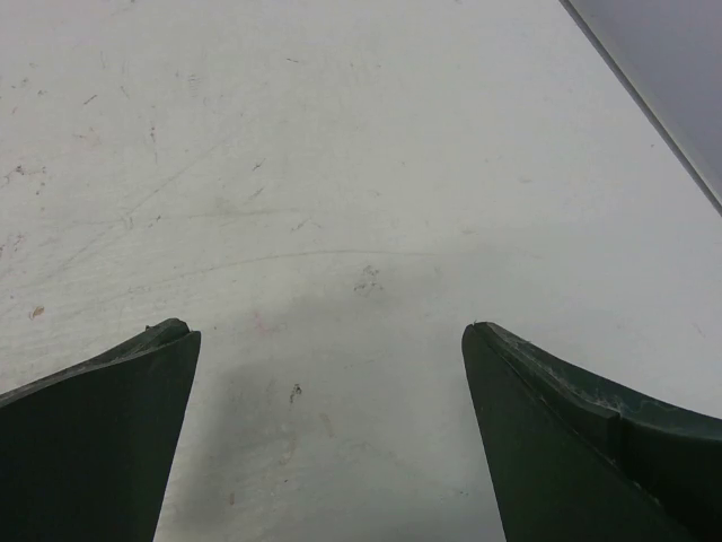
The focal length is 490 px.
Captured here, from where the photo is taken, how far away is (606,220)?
0.772 feet

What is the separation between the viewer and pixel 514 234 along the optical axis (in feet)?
0.742

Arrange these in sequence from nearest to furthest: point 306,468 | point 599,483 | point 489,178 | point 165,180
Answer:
point 599,483 < point 306,468 < point 165,180 < point 489,178

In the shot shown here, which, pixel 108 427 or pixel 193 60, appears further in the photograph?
pixel 193 60

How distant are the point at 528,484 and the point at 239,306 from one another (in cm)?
12.7

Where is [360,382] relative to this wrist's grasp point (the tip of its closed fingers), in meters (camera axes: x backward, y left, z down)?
(-0.037, -0.009, 0.024)

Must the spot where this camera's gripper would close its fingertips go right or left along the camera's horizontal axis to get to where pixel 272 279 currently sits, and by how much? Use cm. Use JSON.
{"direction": "left", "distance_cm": 2.7}

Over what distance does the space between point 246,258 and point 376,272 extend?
55mm

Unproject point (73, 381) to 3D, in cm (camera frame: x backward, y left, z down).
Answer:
(-9.0, 5.4, 2.1)

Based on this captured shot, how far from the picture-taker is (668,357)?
0.672ft

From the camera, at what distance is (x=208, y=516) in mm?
159

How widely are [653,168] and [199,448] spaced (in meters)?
0.251

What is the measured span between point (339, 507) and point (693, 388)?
0.485 feet

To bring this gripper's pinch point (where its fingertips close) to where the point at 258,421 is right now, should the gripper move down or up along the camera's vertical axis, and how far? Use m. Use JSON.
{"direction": "down", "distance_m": 0.036}

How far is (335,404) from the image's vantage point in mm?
181

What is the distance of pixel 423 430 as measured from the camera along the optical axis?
0.180 metres

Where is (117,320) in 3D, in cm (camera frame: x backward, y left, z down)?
(-18.7, 9.5, 1.9)

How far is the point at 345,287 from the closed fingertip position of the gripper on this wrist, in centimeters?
5.6

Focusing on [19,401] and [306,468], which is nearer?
[19,401]

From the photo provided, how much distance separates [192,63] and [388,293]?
6.53 inches

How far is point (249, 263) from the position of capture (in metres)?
0.204

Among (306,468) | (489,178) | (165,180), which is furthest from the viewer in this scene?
(489,178)

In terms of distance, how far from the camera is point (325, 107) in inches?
9.90

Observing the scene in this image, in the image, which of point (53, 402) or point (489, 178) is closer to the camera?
point (53, 402)

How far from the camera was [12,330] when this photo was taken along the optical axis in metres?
0.180

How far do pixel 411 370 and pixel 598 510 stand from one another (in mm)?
114

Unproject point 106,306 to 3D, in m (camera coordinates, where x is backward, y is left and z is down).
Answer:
(-0.189, 0.101, 0.014)
